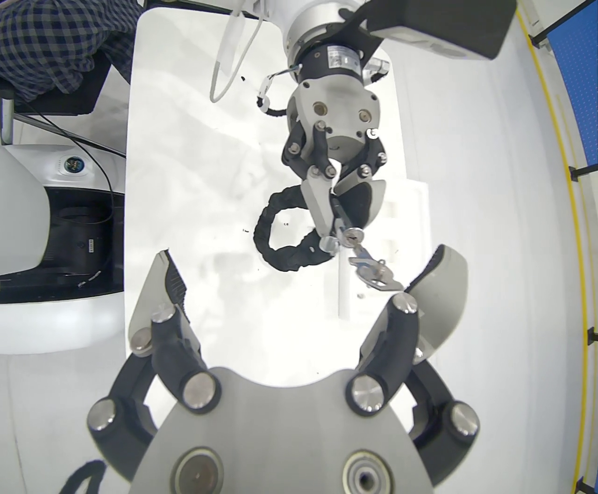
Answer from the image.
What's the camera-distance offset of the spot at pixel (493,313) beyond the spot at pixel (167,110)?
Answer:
36.9 inches.
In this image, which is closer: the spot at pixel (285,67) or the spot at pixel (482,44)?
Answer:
The spot at pixel (482,44).
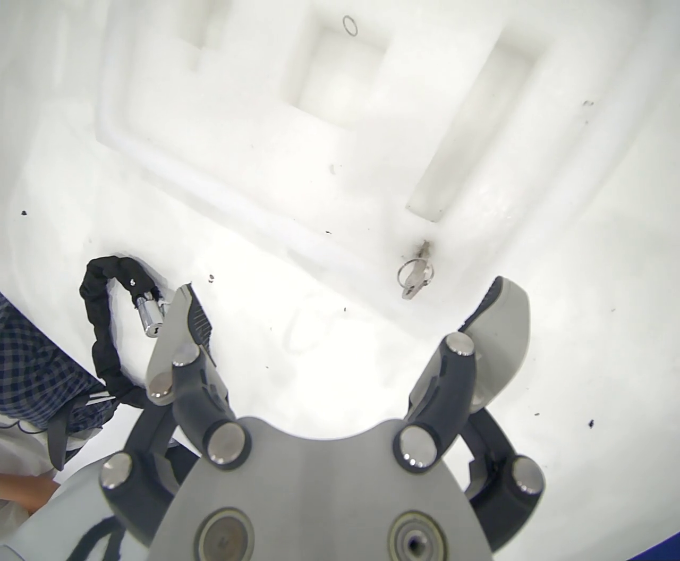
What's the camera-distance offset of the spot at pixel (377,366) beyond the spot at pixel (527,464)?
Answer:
6.4 inches.
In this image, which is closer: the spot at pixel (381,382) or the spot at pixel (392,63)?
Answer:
The spot at pixel (392,63).
